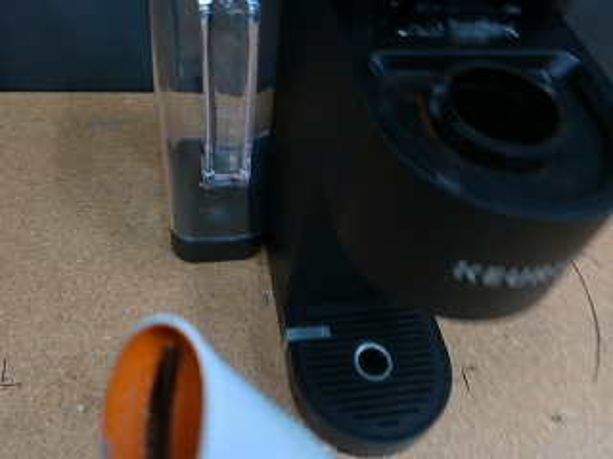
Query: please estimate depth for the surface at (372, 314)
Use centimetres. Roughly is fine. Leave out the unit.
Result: 45
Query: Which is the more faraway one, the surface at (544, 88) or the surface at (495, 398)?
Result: surface at (495, 398)
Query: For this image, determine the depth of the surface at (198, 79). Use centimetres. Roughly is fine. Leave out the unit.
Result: 33
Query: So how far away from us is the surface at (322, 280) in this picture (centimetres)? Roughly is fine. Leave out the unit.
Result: 42
